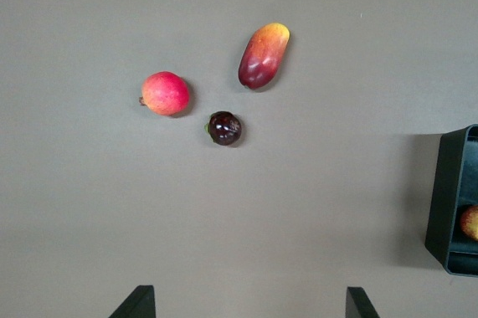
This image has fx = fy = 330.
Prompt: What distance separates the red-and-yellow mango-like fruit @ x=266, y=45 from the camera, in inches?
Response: 21.4

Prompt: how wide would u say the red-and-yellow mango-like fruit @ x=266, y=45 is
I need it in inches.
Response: 2.5

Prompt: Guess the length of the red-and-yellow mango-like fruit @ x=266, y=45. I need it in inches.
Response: 4.6

